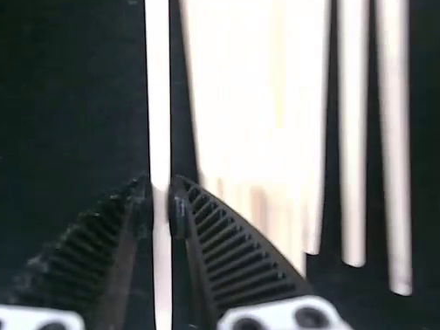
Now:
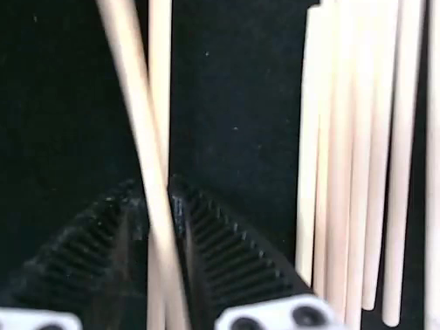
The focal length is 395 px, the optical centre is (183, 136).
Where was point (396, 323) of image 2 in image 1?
[362, 263]
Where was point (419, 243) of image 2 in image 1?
[378, 182]
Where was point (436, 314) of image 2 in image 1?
[401, 252]
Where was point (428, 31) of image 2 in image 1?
out of view
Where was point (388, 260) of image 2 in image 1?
[345, 202]
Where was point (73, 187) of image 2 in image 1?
[13, 153]
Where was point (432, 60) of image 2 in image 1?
out of view
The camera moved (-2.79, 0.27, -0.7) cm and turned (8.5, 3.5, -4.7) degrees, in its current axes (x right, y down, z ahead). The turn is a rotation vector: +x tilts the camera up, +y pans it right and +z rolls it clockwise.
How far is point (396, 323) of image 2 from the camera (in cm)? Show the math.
Same point in image 1: (362, 263)
Lens distortion: small
Without the rotation = (362, 263) rotated by (-8.5, -3.5, 4.7) degrees = (330, 341)
Disparity in x = 330 − 396 = -66 px
Pixels from centre = 330 − 183 = 147 px
Depth = (focal length × move right − pixels from centre × move ahead) ÷ disparity = (395 × (-2.79) − 147 × (-0.7)) ÷ (-66) = (-1102.05 − (-102.9)) ÷ (-66) = -999.15 ÷ (-66) = 15.1 cm
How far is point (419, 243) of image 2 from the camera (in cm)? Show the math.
Same point in image 1: (378, 182)
Lens distortion: small
Without the rotation = (378, 182) rotated by (-8.5, -3.5, 4.7) degrees = (348, 256)
Disparity in x = 348 − 419 = -71 px
Pixels from centre = 348 − 183 = 165 px
Depth = (focal length × move right − pixels from centre × move ahead) ÷ disparity = (395 × (-2.79) − 165 × (-0.7)) ÷ (-71) = (-1102.05 − (-115.5)) ÷ (-71) = -986.55 ÷ (-71) = 13.9 cm
